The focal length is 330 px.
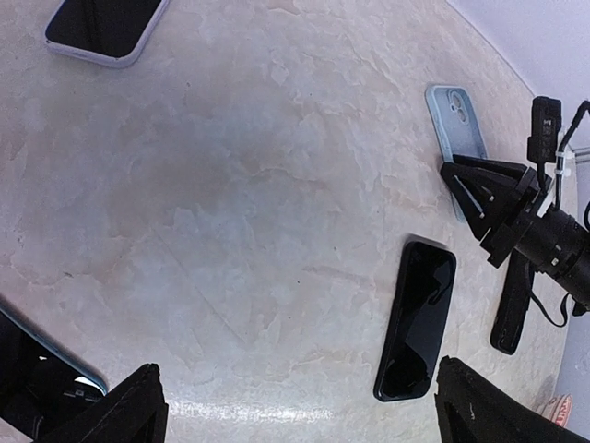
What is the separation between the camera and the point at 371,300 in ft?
0.844

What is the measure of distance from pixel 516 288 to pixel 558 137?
24.5 cm

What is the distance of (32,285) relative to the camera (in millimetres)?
149

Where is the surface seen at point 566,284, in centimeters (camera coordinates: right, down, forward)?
(24.5, 5.7, 22.0)

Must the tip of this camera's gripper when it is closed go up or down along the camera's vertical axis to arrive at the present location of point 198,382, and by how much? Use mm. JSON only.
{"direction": "down", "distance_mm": 55}

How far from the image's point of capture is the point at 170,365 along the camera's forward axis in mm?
184

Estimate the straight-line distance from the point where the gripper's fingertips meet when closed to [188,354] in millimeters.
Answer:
124

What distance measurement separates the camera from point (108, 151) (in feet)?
0.575

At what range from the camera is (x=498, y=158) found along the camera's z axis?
0.373m

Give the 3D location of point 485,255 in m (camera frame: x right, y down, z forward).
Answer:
(0.224, 0.039, 0.340)

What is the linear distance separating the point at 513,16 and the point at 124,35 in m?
0.532

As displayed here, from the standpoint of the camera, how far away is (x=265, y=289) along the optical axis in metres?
0.217

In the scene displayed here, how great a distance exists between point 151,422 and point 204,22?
0.810 ft

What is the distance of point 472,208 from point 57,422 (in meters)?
0.371

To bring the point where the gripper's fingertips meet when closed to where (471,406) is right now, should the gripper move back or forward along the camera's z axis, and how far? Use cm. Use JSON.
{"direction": "back", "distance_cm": 2.5}

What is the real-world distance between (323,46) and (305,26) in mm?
24

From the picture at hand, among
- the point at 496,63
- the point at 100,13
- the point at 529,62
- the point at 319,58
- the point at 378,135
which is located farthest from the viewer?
the point at 529,62

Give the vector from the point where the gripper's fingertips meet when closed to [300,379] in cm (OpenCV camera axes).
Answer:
(0.2, 6.7, 13.0)

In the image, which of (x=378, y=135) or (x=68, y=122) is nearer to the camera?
(x=68, y=122)

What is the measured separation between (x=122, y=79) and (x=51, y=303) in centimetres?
14.8

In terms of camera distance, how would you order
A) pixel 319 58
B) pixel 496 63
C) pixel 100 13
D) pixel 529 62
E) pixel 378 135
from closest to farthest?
pixel 100 13 < pixel 319 58 < pixel 378 135 < pixel 496 63 < pixel 529 62

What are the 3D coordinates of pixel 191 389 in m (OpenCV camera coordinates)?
(-0.069, 0.110, 0.188)

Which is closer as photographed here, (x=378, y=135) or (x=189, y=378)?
(x=189, y=378)

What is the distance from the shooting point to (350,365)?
0.803 feet

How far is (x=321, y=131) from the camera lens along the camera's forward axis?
245mm

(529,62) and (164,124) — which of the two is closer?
(164,124)

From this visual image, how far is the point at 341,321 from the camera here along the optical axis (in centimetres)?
24.3
